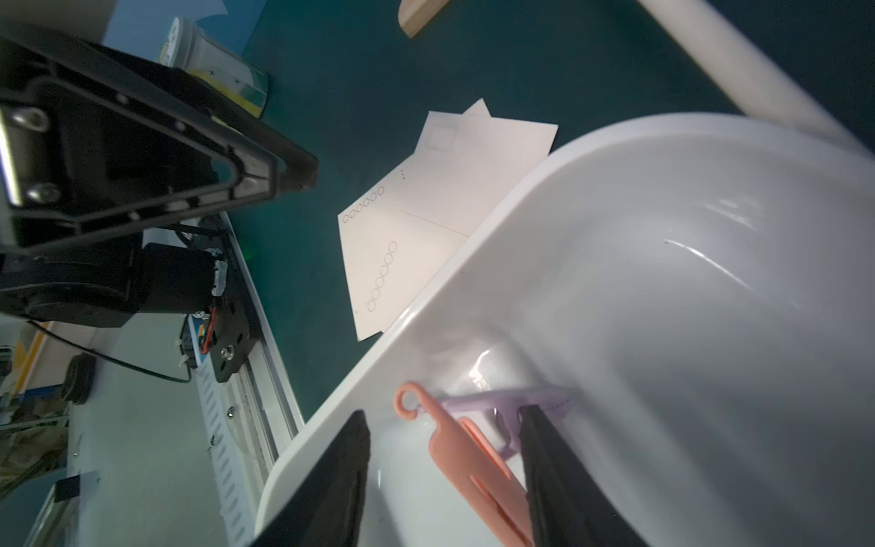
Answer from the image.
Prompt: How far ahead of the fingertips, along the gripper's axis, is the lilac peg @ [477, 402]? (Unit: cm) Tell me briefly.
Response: Roughly 3.7 cm.

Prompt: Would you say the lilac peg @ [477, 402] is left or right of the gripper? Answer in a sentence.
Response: I'd say right.

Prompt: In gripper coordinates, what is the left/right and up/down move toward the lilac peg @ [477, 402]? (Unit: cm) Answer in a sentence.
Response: Move 1.8 cm right and 3.3 cm down.

